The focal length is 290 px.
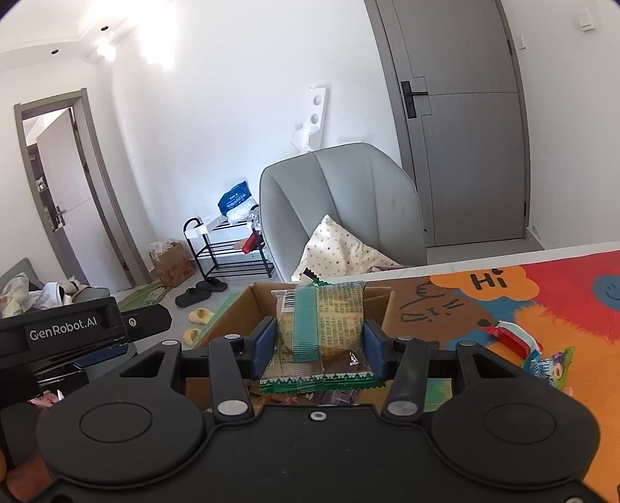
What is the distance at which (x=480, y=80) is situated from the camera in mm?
1272

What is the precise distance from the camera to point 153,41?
1.502 metres

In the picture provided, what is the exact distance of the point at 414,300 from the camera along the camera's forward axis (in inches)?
14.59

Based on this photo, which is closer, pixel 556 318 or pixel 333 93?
pixel 556 318

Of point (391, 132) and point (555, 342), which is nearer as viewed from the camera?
point (555, 342)

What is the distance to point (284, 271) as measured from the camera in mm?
733

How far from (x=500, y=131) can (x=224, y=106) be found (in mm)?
1785

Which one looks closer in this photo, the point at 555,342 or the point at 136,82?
the point at 555,342

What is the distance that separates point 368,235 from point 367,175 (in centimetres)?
17.8

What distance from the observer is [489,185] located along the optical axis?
156.6 cm

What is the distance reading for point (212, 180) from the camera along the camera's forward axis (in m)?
2.001

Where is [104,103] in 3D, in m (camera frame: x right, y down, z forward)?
(-1.927, -1.368, 1.793)

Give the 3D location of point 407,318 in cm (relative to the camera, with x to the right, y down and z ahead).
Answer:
(11.0, 7.9, 34.3)

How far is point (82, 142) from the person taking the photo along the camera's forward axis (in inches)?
70.55

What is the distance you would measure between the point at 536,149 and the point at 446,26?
899mm

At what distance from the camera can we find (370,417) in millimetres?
54

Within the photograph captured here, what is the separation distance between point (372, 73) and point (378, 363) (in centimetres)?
174.6
